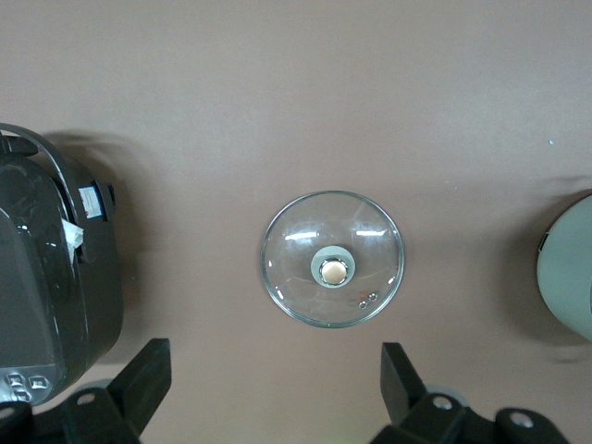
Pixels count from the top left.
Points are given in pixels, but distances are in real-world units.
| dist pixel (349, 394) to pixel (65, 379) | 457 millimeters |
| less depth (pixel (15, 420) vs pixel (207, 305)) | pixel (15, 420) |
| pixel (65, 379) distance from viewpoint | 484 millimeters |
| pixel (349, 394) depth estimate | 657 millimeters |
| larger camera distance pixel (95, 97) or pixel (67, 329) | pixel (95, 97) |
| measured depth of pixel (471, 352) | 630 millimeters |
